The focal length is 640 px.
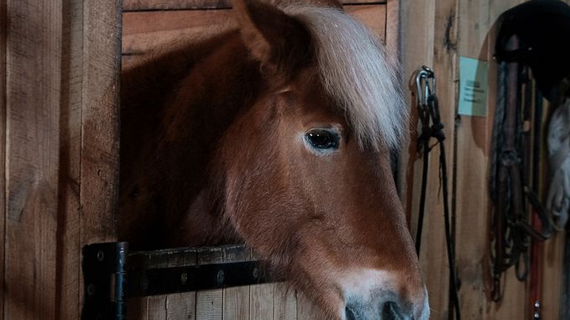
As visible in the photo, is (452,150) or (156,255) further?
(452,150)

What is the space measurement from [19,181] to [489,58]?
197cm

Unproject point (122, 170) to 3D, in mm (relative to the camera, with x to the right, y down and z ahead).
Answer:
(-415, 28, 1641)

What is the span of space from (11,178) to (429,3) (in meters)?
1.55

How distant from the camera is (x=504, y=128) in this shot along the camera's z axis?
2.48 meters

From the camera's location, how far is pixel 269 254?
1.38 meters

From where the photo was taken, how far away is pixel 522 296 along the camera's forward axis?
2.65 m

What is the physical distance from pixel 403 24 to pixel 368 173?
0.84m

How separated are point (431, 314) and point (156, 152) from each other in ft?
3.75

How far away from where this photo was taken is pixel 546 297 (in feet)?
9.14

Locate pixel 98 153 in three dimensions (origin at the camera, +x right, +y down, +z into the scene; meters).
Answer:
(-0.30, -0.01, 1.01)

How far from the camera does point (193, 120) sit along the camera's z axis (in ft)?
5.03

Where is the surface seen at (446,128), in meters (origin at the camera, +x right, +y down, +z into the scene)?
(0.56, -0.11, 2.23)

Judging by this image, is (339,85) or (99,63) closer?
(99,63)

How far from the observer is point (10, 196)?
0.89 m

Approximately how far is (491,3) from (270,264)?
1567 mm

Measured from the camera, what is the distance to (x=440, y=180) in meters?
2.16

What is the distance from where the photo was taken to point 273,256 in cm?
138

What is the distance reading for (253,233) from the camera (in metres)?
1.41

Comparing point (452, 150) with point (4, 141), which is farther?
point (452, 150)

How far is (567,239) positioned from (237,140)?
2071mm

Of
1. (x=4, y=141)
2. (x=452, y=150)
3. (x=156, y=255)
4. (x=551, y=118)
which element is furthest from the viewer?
(x=551, y=118)

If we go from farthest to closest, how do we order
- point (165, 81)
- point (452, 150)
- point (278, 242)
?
1. point (452, 150)
2. point (165, 81)
3. point (278, 242)
